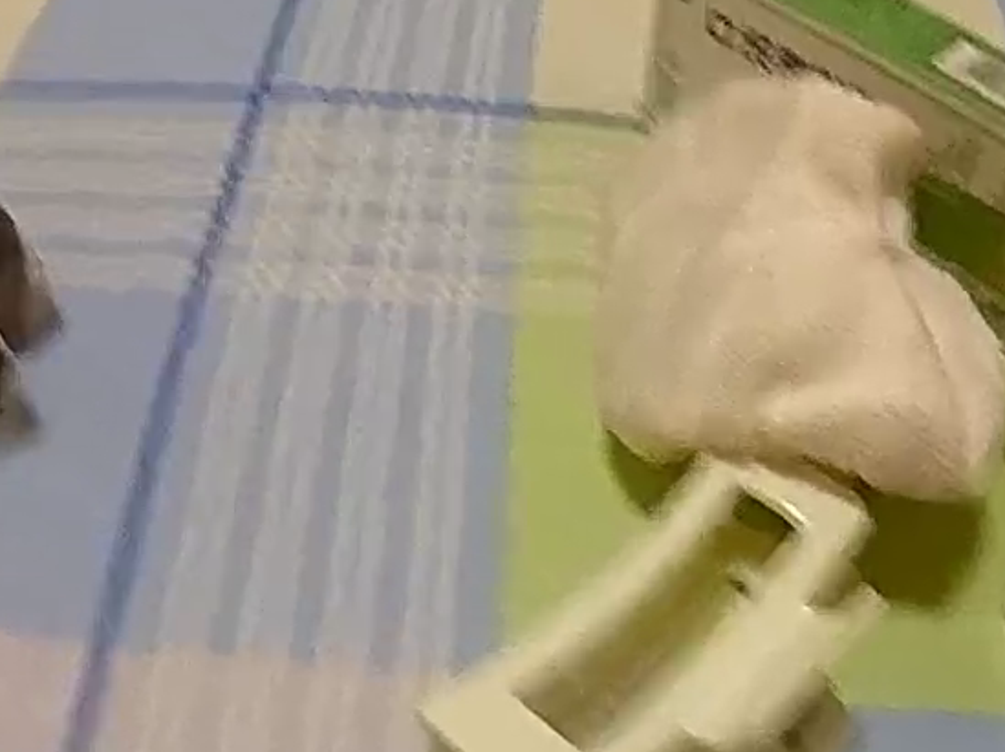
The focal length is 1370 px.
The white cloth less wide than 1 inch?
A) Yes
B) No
B
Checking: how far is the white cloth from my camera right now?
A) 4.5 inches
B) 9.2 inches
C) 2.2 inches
B
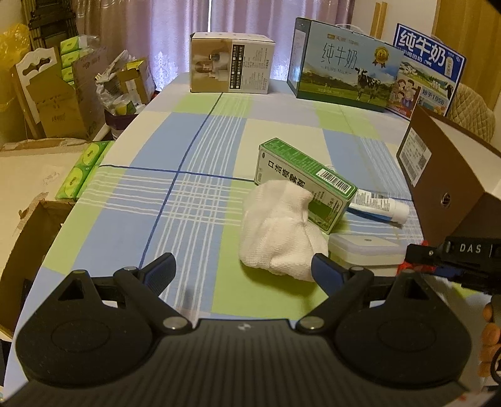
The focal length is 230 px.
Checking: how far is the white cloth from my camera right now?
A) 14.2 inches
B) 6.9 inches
B
